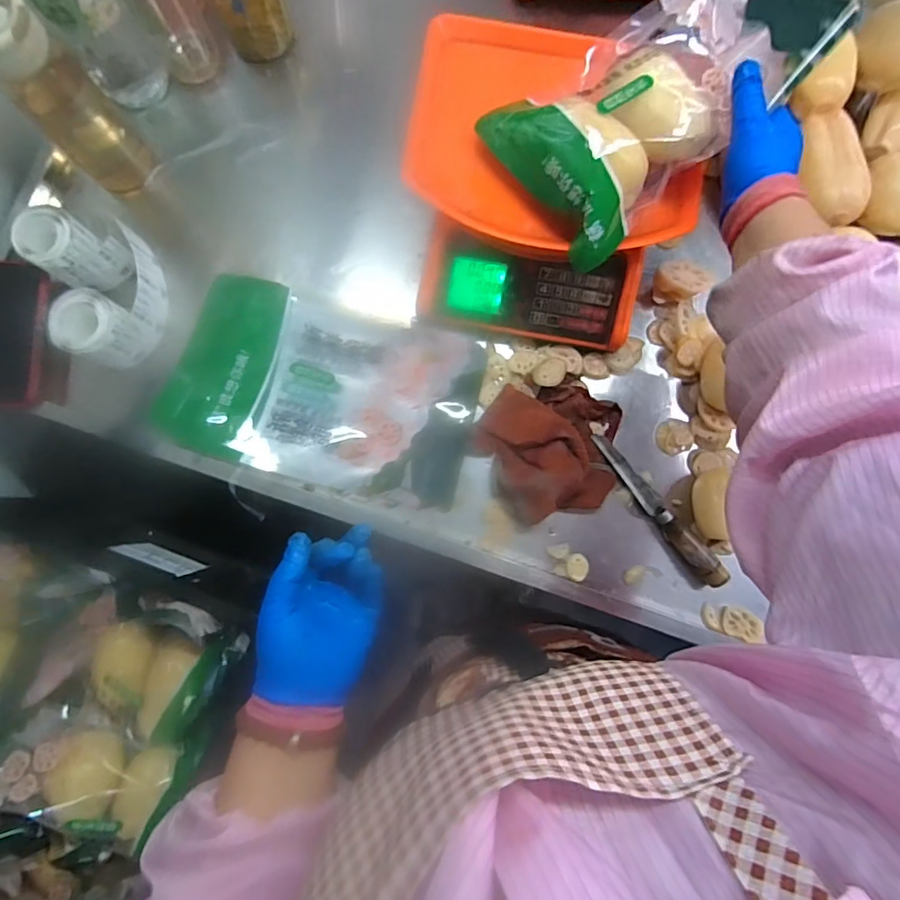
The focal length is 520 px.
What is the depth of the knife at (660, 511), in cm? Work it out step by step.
Opposite edges: (590, 437), (726, 583)
Physical span across the line of sight ≈ 22.6 cm
Span in the image = √((726 - 590)² + (583 - 437)²) = 200 px
Distance = focal length · physical span / span in the image = 520 · 22.6 / 200 = 58.8 cm
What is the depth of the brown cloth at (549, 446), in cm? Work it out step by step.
Opposite edges: (476, 428), (618, 428)
Physical span across the line of sight ≈ 15.9 cm
Span in the image = 618 - 476 = 142 px
Distance = focal length · physical span / span in the image = 520 · 15.9 / 142 = 58.2 cm
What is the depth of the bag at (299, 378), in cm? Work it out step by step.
Opposite edges: (176, 365), (470, 447)
Physical span across the line of sight ≈ 35.0 cm
Span in the image = √((470 - 176)² + (447 - 365)²) = 305 px
Distance = focal length · physical span / span in the image = 520 · 35.0 / 305 = 59.7 cm
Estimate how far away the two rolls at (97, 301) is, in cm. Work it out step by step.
Opposite edges: (96, 215), (97, 362)
Physical span across the line of sight ≈ 16.5 cm
Span in the image = √((97 - 96)² + (362 - 215)²) = 147 px
Distance = focal length · physical span / span in the image = 520 · 16.5 / 147 = 58.4 cm
